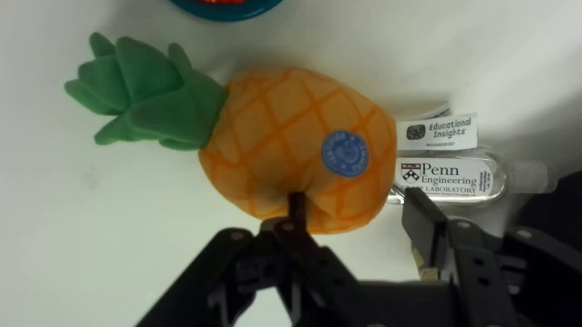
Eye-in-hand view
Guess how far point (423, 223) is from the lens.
5.6 in
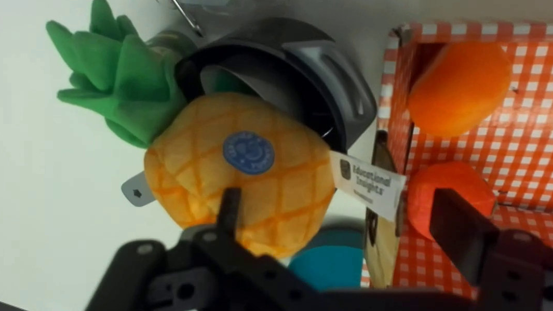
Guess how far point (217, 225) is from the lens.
5.0 in
